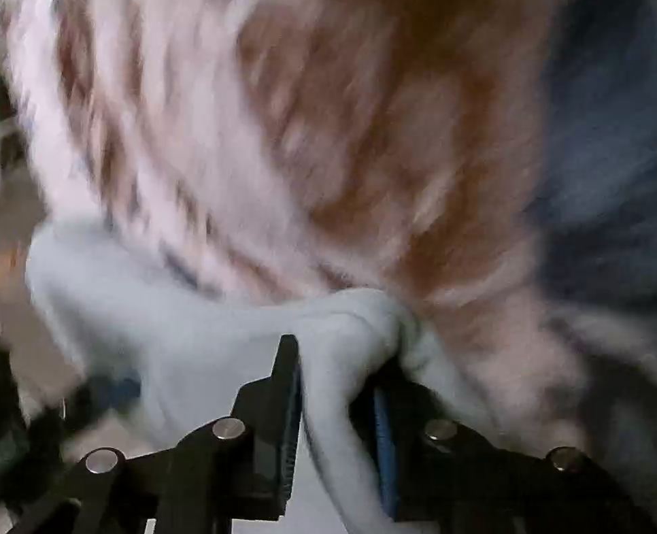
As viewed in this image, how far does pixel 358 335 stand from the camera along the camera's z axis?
0.325 feet

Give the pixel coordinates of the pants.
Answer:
[344, 322]

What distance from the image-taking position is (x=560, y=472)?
62 millimetres

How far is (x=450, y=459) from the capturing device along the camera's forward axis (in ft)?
0.23

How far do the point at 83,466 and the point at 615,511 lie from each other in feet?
0.31

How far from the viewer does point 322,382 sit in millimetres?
95

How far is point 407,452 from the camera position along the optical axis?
74 mm

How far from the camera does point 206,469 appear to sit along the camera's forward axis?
0.216 feet

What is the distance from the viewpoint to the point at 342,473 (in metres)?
0.08

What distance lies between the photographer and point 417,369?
102mm

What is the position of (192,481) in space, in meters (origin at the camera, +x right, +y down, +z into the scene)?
(-0.023, 0.037, 0.063)

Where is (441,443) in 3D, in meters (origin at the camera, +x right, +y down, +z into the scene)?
(0.021, 0.034, 0.073)
